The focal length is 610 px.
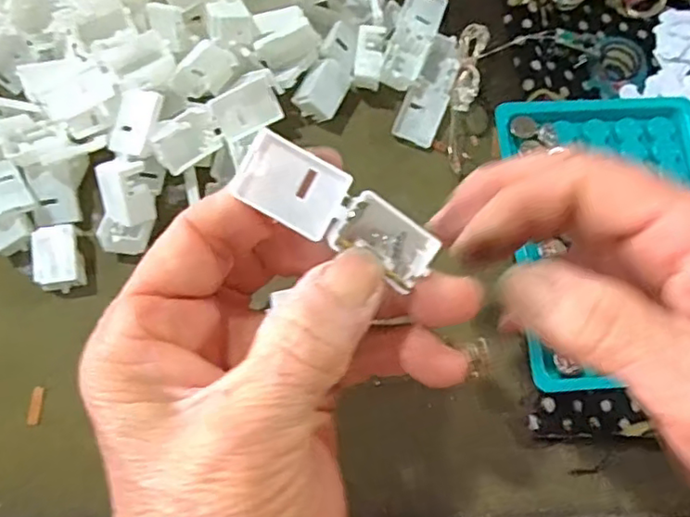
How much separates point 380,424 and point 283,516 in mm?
124

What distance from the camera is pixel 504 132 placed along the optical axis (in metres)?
0.276

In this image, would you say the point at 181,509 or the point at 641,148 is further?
the point at 641,148

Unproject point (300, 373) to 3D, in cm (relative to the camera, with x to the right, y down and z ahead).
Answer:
(-1.0, 2.7, 13.9)

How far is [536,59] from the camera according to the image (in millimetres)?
293

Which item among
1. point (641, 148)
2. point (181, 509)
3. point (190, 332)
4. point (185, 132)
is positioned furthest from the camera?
point (641, 148)

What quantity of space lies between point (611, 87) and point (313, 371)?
0.232 meters

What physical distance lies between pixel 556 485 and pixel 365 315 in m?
0.148

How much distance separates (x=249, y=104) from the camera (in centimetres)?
25.7

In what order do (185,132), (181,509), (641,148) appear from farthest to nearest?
(641,148) → (185,132) → (181,509)

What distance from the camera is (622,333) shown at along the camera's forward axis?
148mm

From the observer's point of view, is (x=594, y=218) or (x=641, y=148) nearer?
(x=594, y=218)

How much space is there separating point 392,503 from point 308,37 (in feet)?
0.673

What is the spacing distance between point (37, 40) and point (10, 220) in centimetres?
8.2

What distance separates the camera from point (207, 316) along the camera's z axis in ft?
0.544

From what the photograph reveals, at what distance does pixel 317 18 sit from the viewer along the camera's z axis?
294 millimetres

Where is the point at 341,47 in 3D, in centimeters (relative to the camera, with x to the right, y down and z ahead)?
(-0.2, -10.0, 28.8)

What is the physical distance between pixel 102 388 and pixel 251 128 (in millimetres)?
141

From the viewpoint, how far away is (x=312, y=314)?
0.145 meters

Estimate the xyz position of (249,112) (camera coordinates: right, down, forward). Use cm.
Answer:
(-4.1, -6.2, 25.9)

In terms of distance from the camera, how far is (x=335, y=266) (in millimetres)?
155

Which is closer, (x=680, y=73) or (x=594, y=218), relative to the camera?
(x=594, y=218)

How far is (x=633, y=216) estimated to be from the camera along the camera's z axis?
16.4 cm
